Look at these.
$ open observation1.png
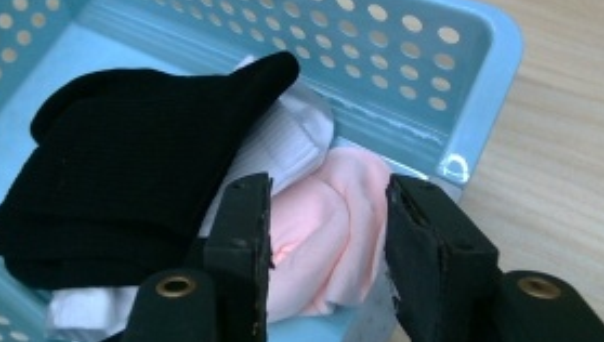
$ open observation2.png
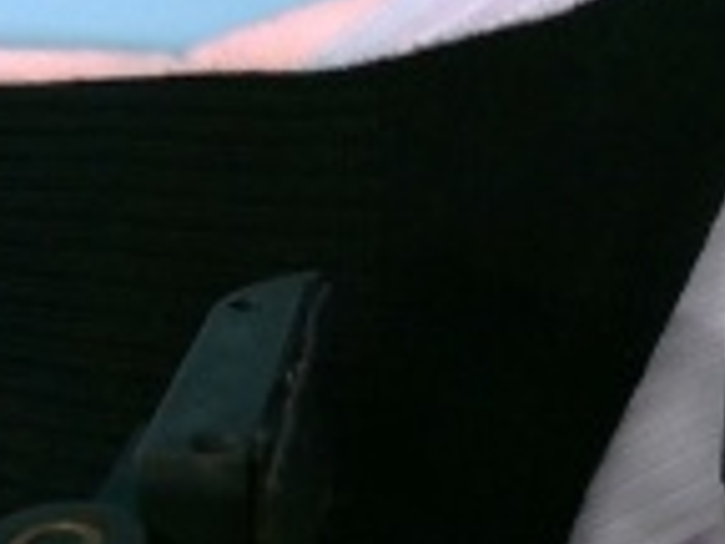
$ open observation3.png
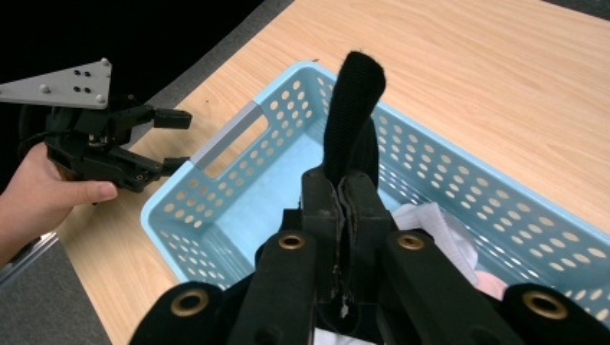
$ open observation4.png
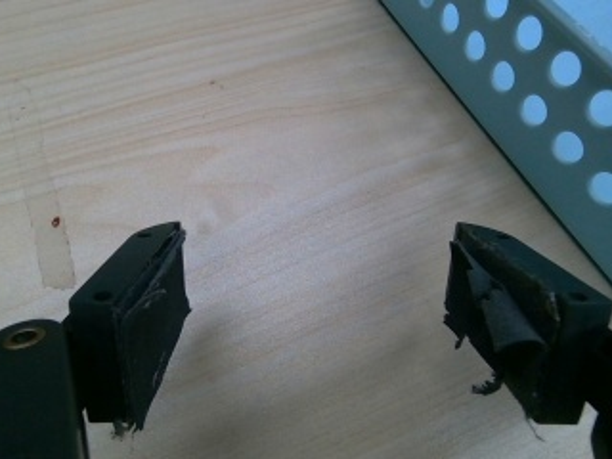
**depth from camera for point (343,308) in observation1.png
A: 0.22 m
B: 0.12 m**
A

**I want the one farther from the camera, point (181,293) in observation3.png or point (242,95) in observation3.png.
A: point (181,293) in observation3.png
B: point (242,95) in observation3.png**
B

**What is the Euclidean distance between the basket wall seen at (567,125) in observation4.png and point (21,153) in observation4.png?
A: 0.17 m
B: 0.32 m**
A

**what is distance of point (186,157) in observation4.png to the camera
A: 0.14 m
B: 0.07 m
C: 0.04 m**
A

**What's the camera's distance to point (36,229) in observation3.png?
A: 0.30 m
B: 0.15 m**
A

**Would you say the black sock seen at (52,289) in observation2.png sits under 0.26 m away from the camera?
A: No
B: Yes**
B

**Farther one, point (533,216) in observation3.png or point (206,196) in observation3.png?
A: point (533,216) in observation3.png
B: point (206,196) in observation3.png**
B

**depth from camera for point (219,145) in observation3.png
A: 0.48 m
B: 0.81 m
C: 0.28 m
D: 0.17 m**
C

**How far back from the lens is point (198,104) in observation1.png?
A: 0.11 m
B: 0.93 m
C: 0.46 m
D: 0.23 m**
D

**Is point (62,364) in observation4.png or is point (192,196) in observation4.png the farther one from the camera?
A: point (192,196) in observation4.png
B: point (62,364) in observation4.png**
A

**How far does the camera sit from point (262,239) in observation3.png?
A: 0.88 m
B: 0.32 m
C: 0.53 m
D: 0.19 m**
B

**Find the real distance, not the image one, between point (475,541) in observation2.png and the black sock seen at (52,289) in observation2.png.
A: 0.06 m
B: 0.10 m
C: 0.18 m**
A

